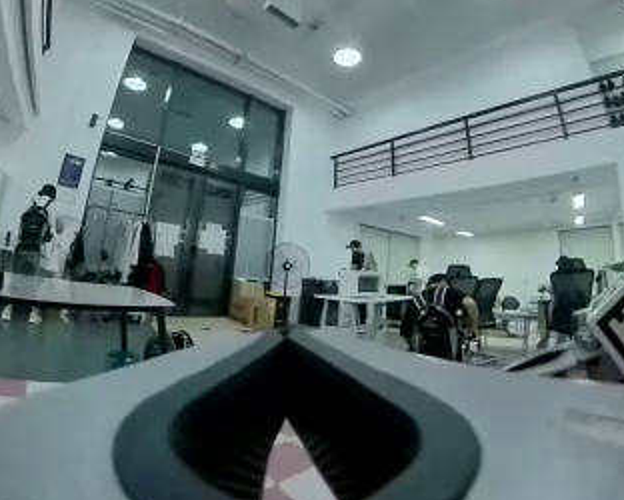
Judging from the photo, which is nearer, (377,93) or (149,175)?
(149,175)

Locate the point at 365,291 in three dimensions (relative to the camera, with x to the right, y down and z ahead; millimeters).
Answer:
(550, 431, 3201)

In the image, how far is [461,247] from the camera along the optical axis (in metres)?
8.177

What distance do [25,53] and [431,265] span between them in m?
9.425

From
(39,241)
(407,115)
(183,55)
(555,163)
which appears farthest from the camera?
(407,115)

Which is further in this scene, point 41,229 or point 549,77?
point 549,77

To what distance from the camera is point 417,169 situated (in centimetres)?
537.7

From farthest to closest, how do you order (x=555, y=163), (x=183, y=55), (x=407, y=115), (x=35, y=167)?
1. (x=407, y=115)
2. (x=183, y=55)
3. (x=555, y=163)
4. (x=35, y=167)

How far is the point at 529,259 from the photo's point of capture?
706.8 cm

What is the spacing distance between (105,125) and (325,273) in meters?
5.048

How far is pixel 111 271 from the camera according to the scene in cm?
367.6

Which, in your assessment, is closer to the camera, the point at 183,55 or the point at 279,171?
the point at 183,55

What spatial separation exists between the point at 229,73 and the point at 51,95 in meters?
3.177

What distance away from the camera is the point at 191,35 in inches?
158.84

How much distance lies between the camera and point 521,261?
7.183m

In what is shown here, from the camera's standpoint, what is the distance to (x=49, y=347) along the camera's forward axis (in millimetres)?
2172

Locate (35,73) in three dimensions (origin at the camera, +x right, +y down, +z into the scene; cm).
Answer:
(-287.4, -171.5, 200.9)

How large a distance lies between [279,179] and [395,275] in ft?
13.859

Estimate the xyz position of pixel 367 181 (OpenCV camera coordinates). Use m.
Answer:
(1.142, -1.384, 6.051)

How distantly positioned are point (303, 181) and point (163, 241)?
3.115 meters

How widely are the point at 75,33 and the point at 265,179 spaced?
4.358m

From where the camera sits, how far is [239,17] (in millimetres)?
4435

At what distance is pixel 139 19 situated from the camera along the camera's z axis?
342.3 cm
